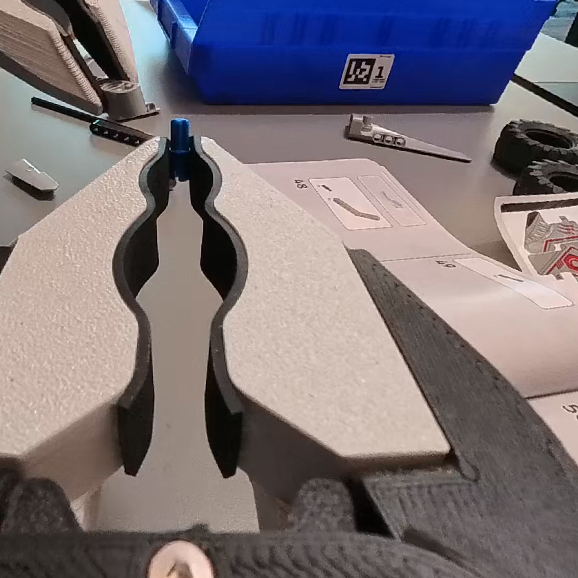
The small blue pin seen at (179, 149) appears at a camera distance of 12.8 centimetres.
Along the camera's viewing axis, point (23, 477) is 6.2 centimetres out.
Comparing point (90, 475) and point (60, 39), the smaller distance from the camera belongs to point (90, 475).
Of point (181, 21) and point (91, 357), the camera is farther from point (181, 21).
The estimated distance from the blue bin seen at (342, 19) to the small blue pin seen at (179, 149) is 31.7 centimetres.
